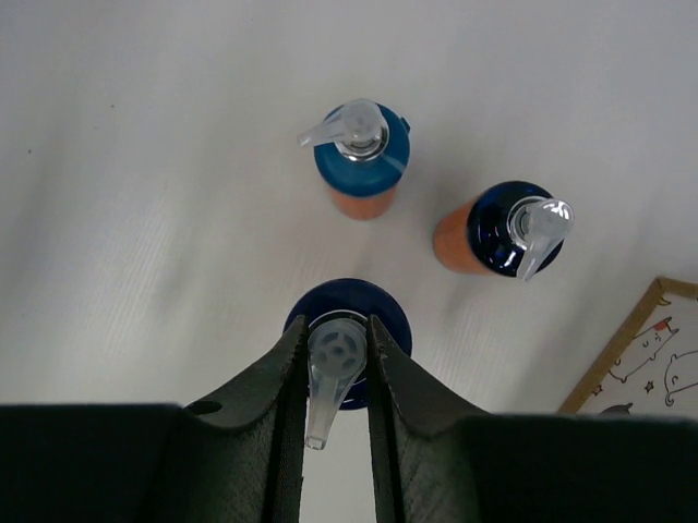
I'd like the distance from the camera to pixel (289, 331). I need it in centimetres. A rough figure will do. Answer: 13 cm
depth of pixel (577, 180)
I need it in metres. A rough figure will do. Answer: 0.37 m
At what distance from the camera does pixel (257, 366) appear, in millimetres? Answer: 98 mm
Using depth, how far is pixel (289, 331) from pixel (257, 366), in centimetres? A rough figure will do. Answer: 3 cm
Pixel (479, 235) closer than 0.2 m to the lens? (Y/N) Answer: N
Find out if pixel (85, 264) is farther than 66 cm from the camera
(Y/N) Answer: N
